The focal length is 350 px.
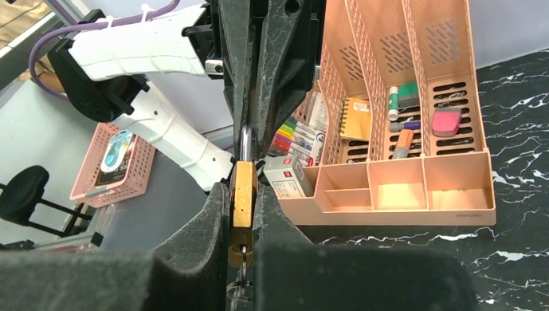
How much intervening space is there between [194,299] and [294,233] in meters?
0.044

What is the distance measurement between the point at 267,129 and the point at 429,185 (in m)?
0.449

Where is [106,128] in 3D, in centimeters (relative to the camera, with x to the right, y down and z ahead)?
(-53.3, -8.5, 107.5)

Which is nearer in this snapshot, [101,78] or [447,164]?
[101,78]

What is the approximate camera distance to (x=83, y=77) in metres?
0.420

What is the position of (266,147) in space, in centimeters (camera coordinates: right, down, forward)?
(-0.4, -0.4, 17.8)

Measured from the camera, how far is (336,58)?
0.702m

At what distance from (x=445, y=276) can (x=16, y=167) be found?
2.612m

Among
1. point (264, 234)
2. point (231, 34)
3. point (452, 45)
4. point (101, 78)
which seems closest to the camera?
point (264, 234)

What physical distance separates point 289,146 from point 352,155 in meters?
0.130

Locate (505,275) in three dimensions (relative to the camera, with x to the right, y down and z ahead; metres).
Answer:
(0.295, 0.153, 0.447)

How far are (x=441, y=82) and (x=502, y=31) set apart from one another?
0.480ft

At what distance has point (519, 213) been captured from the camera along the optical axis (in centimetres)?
48.5

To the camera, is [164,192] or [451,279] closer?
[451,279]

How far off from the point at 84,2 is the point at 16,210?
134.5 centimetres

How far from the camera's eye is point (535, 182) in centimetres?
50.3

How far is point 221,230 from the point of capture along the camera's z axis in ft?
0.307

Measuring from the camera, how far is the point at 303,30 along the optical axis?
0.199m

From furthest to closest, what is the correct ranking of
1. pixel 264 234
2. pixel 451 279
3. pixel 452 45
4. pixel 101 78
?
1. pixel 452 45
2. pixel 101 78
3. pixel 264 234
4. pixel 451 279

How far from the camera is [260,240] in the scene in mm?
84

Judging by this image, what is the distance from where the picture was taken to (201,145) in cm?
54.8

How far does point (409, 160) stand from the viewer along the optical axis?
51.3 centimetres

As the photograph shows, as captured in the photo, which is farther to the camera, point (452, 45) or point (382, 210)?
point (452, 45)
